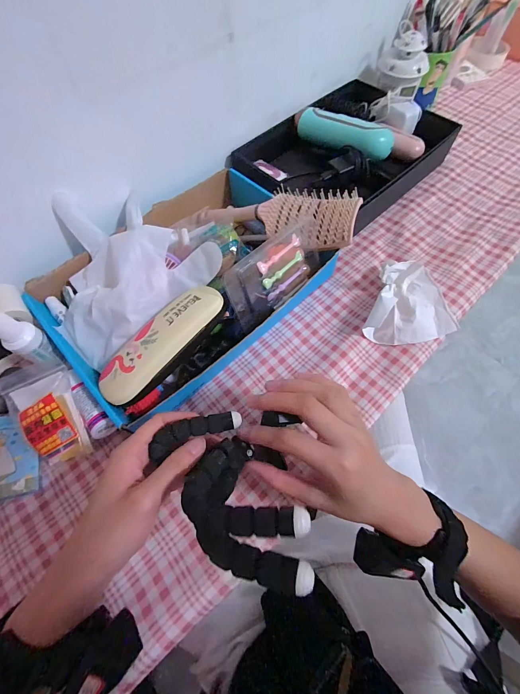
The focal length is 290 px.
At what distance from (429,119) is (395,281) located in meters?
0.379

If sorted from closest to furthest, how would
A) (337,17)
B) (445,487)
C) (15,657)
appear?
(15,657) < (337,17) < (445,487)

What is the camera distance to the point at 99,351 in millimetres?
336

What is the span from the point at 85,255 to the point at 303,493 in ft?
1.226

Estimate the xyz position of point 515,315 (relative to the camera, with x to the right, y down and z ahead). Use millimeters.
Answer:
(1064, -130, 1221)

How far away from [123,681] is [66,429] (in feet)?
0.698

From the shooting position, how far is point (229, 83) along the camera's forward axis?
15.27 inches

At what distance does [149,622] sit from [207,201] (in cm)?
50.4

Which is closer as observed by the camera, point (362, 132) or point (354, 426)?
point (354, 426)

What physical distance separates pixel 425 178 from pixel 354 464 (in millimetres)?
521

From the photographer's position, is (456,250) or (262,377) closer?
(262,377)

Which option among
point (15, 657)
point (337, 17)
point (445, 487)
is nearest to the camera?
point (15, 657)

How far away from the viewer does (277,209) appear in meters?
0.377

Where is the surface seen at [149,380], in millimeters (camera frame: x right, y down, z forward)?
(-108, 32, 285)

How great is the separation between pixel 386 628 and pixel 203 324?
41.9 cm

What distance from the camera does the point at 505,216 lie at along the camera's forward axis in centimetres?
45.0

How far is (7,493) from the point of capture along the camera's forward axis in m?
0.279

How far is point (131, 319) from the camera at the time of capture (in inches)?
12.75

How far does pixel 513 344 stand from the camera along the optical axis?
3.797 feet

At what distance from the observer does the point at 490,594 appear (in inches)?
10.68

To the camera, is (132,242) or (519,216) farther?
(519,216)

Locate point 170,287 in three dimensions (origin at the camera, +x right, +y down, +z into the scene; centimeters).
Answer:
(-10.7, -7.1, 34.9)

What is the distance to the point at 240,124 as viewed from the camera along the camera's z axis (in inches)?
17.11
